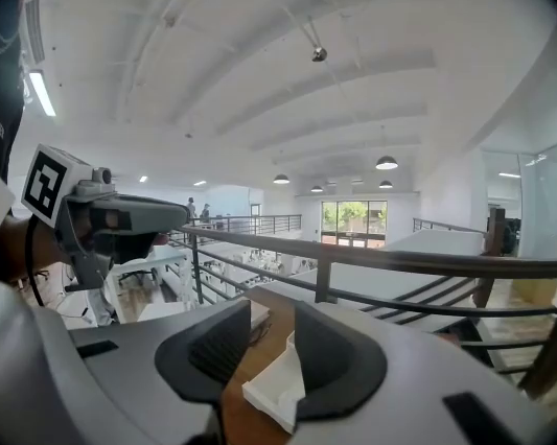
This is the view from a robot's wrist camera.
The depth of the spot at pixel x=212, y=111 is 3.51 m.
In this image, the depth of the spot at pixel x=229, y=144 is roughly 5.51 m.
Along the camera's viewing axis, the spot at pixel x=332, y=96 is 3.01 m out.
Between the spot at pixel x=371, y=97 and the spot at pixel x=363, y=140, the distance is 2.06 m.
